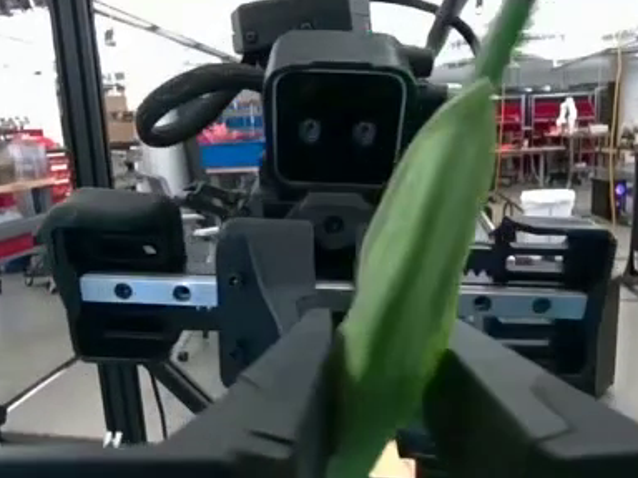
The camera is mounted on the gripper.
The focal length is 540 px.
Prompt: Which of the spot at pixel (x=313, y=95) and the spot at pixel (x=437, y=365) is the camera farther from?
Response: the spot at pixel (x=313, y=95)

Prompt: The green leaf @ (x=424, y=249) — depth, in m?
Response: ~0.082m

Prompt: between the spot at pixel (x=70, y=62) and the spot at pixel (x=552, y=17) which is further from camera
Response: the spot at pixel (x=552, y=17)

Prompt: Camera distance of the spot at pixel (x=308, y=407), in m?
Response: ~0.068m

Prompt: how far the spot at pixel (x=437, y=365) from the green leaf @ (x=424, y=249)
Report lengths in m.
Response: ~0.020m

